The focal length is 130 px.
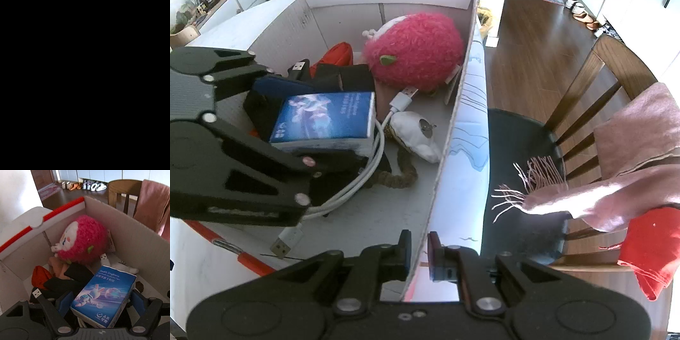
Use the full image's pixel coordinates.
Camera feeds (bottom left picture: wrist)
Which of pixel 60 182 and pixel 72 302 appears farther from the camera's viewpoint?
pixel 60 182

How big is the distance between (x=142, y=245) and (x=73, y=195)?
2243 millimetres

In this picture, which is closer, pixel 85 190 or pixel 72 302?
pixel 72 302

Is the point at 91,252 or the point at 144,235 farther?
the point at 91,252

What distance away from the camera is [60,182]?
8.558 feet

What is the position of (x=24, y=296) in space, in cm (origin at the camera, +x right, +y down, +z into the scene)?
(-12.2, 7.8, 22.4)

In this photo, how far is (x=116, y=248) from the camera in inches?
9.95

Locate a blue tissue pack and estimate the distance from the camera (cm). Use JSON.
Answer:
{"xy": [103, 296], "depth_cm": 13.3}

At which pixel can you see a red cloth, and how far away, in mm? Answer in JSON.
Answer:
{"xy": [39, 277], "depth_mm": 221}

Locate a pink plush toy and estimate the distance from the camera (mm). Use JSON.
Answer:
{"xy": [82, 240], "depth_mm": 192}

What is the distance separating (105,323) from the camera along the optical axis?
0.359 feet

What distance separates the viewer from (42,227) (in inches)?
8.90

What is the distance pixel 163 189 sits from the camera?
38.1cm

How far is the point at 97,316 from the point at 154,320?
0.07 m

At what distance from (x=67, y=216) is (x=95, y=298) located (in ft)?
0.57

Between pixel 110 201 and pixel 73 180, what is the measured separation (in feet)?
7.46

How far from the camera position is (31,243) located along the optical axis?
0.758 feet

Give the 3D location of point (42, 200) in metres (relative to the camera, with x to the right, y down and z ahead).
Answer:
(-0.842, -1.044, 2.215)

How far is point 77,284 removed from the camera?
18.6cm

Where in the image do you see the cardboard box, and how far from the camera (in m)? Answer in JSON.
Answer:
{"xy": [137, 237], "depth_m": 0.184}

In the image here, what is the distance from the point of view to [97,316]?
0.12 meters
